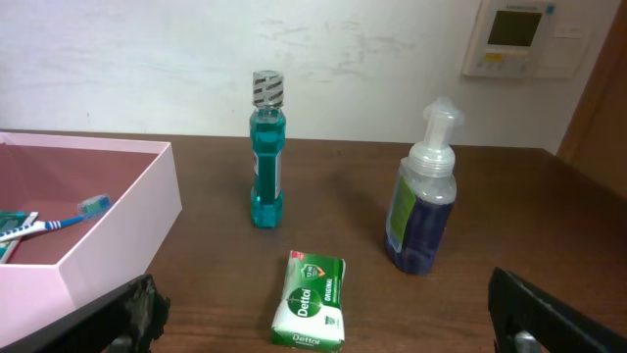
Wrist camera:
Q1. From the camera's view, which of the two is not the rightmost: the bottle located at (425,192) or the green soap pack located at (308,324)?
[1] the bottle
[2] the green soap pack
A1. 2

Q2. Measuring the gap starting at the bottle located at (425,192) and ending at the gripper, which direction would the ruler point, from the camera's view, right or left?
[1] left
[2] right
A2. 1

